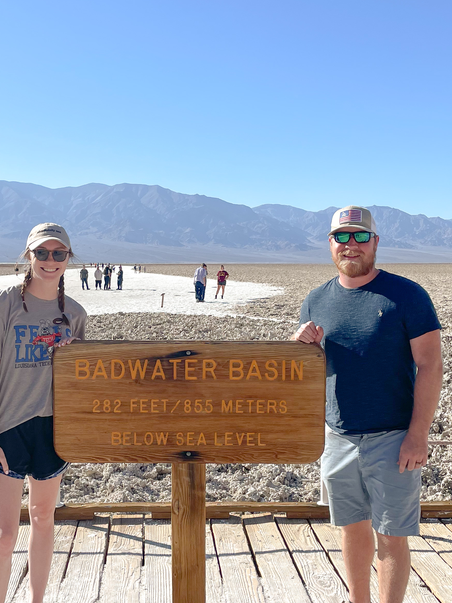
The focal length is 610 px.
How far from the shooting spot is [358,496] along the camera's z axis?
280 centimetres

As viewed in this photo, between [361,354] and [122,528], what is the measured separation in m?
2.16

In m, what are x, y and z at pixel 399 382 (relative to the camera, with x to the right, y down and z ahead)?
(0.73, 0.35, 2.64)

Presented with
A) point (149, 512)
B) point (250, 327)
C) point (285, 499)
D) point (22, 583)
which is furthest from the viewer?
point (250, 327)

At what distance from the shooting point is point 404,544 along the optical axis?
2688mm

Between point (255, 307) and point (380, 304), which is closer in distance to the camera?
point (380, 304)

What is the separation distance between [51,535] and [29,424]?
0.57m

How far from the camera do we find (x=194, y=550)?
8.93 feet

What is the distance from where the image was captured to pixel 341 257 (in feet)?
8.95

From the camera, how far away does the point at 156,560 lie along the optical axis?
349cm

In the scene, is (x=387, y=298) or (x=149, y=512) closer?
(x=387, y=298)

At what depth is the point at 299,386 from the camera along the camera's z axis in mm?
2584

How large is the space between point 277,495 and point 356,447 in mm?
3724

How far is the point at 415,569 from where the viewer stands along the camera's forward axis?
11.5ft

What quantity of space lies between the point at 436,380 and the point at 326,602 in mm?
1368

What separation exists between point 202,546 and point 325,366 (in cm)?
99

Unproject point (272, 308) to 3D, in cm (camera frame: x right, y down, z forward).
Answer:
(176, 29, 2381)

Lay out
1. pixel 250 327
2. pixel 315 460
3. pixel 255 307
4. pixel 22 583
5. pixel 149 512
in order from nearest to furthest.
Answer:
pixel 315 460 < pixel 22 583 < pixel 149 512 < pixel 250 327 < pixel 255 307

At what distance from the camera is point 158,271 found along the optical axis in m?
73.3

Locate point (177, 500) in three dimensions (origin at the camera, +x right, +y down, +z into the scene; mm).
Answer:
(-221, 891, 2684)

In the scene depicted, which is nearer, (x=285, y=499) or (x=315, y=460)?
(x=315, y=460)

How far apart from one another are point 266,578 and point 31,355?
72.5 inches

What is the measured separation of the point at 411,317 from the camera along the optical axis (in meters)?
2.59
